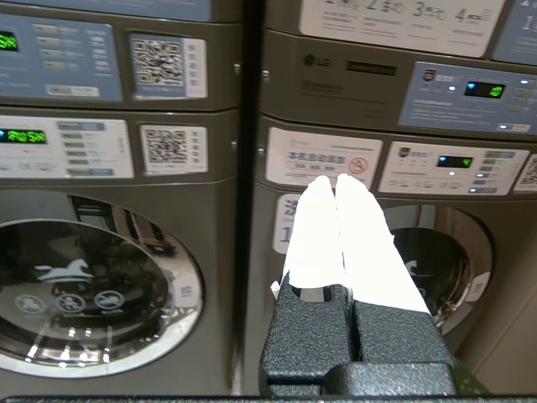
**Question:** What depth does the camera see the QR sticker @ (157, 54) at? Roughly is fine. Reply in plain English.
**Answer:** The distance from the camera to the QR sticker @ (157, 54) is 512mm.

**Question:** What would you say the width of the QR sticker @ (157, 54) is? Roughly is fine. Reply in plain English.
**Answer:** The span of the QR sticker @ (157, 54) from edge to edge is 65mm.

